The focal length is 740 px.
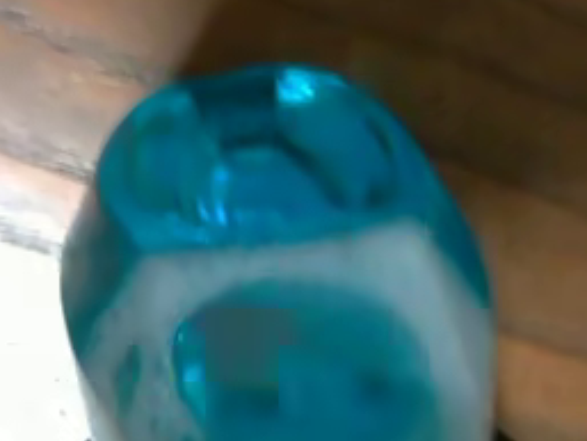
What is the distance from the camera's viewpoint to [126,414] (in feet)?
0.242

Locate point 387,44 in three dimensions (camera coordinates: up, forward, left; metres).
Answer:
(0.027, 0.113, -0.014)

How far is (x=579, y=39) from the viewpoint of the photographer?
116 millimetres

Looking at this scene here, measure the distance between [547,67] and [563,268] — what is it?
35mm

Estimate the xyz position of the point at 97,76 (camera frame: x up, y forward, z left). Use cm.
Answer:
(2.2, 11.0, 3.0)

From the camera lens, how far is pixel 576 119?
0.120 m

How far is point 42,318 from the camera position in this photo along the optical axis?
0.404ft

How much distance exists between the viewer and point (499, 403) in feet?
0.452

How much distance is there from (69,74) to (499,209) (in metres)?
0.072

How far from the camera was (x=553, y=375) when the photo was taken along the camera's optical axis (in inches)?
5.39

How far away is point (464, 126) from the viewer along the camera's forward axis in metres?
0.119

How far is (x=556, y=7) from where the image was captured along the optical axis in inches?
4.47

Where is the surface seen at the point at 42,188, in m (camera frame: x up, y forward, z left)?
(0.005, 0.115, 0.040)

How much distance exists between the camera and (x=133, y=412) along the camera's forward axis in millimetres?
73
